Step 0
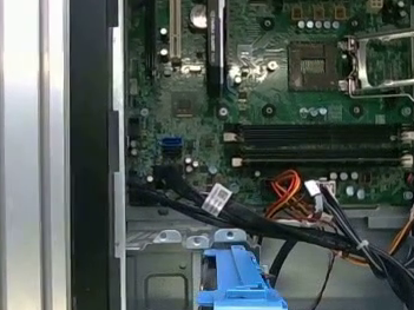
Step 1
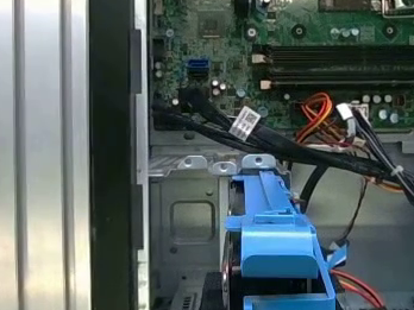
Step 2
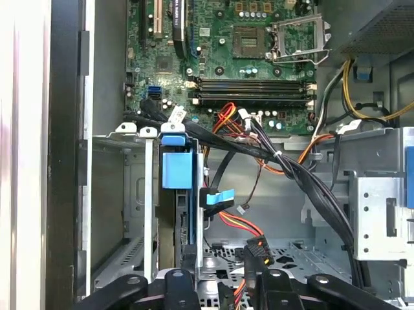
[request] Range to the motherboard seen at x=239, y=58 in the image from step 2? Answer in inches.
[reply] Approximately 13.1 inches
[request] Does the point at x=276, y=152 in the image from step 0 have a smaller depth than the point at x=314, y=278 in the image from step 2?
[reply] No
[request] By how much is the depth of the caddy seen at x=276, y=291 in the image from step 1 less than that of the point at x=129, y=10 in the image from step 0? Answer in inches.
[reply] 11.4 inches
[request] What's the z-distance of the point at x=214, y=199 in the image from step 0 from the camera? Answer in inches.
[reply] Approximately 12.7 inches
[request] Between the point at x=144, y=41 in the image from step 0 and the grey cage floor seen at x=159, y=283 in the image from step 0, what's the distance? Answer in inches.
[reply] Approximately 8.2 inches
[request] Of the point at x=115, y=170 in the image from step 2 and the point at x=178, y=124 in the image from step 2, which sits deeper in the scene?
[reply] The point at x=115, y=170 in the image from step 2
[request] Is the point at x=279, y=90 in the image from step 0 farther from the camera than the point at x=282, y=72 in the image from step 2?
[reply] Yes
